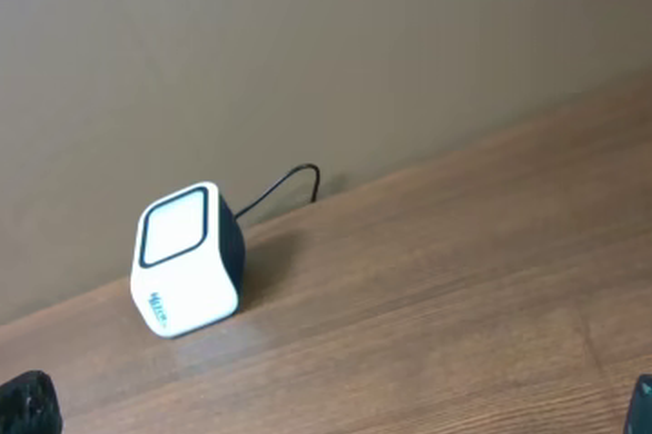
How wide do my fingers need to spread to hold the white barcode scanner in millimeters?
Approximately 106mm.

